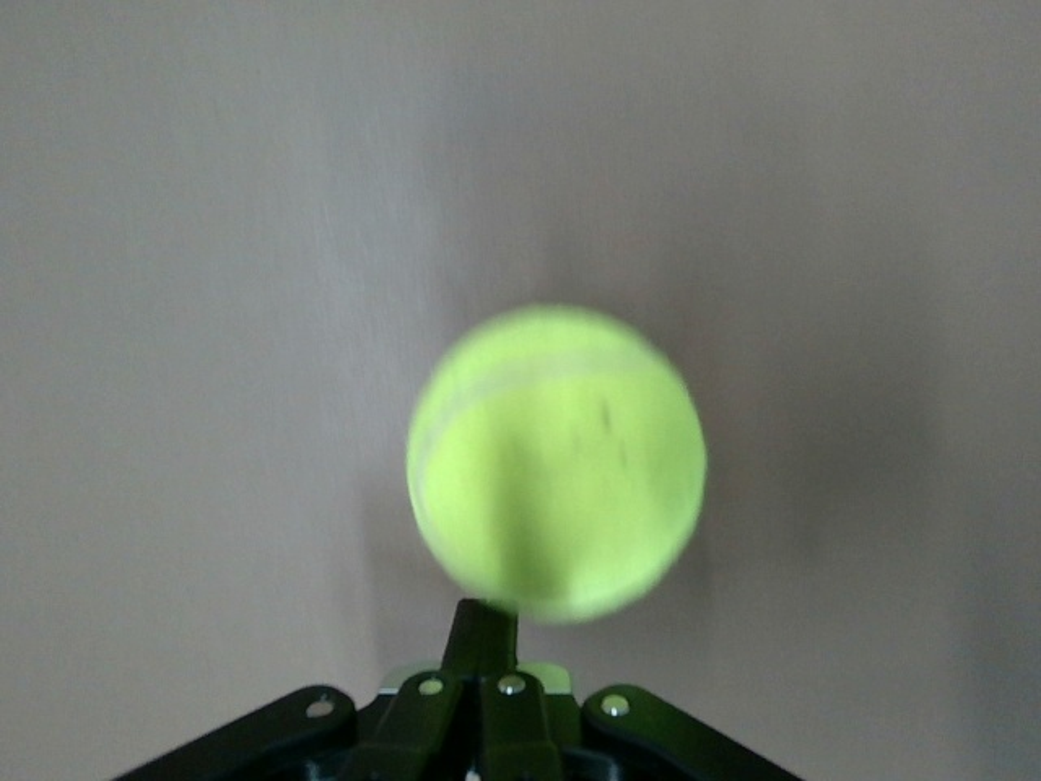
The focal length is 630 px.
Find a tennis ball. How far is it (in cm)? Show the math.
Location: (558, 446)
Edges: (416, 406), (696, 518)
Size in pixels = sqrt((696 - 416)^2 + (518 - 406)^2) = 302 px
Physical size: about 6.6 cm
Depth = focal length * physical size / size in pixels = 630 * 6.6 / 302 = 13.8 cm
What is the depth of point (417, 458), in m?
0.136
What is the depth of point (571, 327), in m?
0.140
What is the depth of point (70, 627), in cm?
16.7
